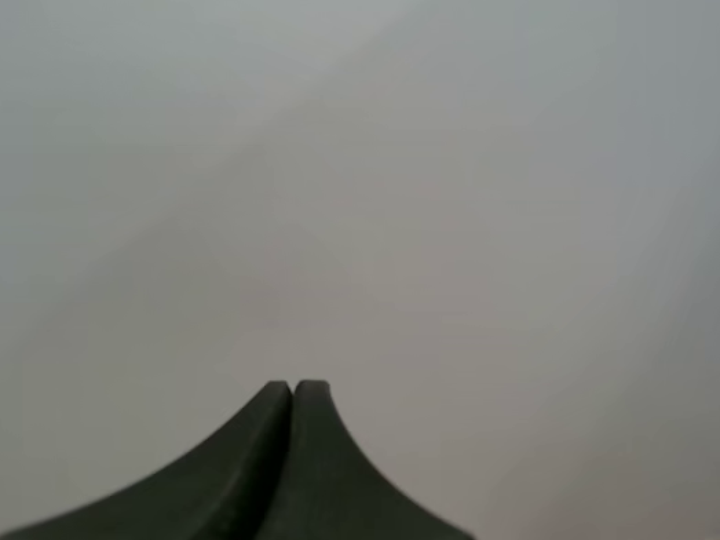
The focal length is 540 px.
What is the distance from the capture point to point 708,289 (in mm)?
325

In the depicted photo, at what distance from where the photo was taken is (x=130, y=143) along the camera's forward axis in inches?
8.96

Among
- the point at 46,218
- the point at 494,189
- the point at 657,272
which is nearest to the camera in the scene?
the point at 46,218

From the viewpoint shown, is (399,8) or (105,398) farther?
(105,398)

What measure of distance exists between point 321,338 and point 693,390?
265 mm

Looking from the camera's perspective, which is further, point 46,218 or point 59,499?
point 59,499

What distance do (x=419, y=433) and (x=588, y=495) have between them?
163 mm

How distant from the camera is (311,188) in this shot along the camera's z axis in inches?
9.91

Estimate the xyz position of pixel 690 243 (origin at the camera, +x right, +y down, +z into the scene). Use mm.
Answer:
(191, -16, 306)

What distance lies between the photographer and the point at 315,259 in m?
0.271

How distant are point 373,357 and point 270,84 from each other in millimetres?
160

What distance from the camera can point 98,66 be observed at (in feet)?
0.691

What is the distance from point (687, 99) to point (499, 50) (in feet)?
0.346

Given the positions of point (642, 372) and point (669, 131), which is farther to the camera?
point (642, 372)

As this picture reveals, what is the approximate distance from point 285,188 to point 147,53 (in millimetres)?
80

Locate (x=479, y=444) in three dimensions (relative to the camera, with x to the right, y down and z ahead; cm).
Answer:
(8.0, 11.6, 35.8)

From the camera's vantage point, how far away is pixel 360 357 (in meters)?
0.305

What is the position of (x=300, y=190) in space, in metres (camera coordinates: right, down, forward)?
(-0.028, -0.037, 0.251)

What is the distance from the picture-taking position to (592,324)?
32.3cm

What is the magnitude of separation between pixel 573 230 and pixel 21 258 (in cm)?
27.6

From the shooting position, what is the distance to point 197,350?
28.5cm

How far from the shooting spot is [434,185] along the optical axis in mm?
262

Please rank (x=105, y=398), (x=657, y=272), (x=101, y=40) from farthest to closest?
1. (x=657, y=272)
2. (x=105, y=398)
3. (x=101, y=40)
